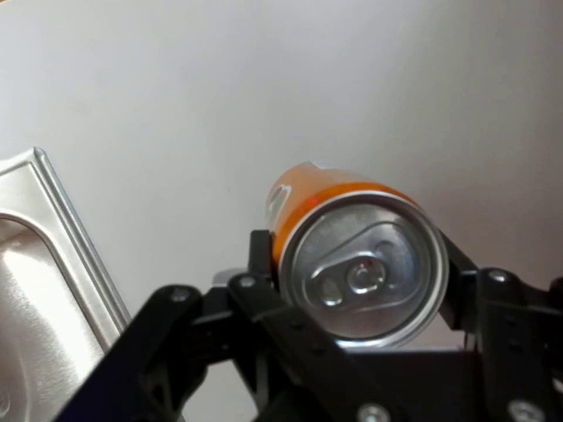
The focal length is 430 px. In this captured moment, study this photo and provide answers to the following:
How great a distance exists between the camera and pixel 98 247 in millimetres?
371

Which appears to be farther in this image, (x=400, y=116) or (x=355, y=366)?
(x=400, y=116)

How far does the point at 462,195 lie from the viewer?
0.413 meters

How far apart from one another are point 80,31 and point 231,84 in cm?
12.7

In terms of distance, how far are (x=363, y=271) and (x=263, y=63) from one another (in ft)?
0.883

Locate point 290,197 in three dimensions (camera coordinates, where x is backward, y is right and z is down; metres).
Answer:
(-0.167, 0.003, -0.005)

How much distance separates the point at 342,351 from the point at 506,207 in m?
0.393

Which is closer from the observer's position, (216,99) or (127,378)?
(127,378)

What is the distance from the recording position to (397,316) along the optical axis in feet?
0.491

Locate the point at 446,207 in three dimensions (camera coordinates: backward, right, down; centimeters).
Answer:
(-41.2, 15.6, -0.4)

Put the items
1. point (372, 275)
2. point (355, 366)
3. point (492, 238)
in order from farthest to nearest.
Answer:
point (492, 238) > point (372, 275) > point (355, 366)

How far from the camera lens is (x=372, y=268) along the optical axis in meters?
0.146

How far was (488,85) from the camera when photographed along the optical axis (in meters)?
0.400

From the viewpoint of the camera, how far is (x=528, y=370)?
0.081 metres

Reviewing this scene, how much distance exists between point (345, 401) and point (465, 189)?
381 mm

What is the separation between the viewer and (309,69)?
1.227 ft

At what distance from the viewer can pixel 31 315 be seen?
37.3 centimetres

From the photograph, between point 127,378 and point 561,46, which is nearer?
point 127,378

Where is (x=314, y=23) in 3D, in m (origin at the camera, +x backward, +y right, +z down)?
(-0.369, 0.028, -0.160)

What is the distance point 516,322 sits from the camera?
9.7 cm

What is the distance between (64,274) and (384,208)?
0.316 meters

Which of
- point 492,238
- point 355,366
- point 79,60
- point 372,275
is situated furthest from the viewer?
point 492,238

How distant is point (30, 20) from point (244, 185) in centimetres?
21.5
